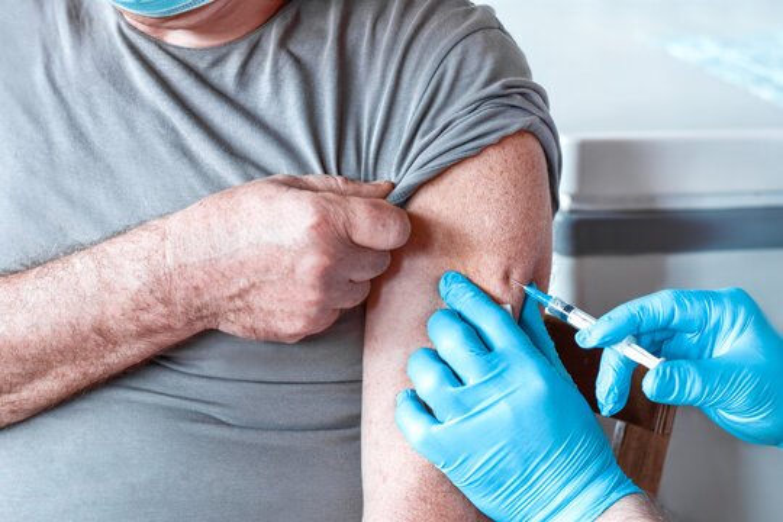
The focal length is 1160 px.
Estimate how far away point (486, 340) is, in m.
0.580
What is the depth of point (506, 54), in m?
0.596
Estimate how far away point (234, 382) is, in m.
0.611
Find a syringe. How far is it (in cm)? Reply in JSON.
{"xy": [589, 321], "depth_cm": 59.3}
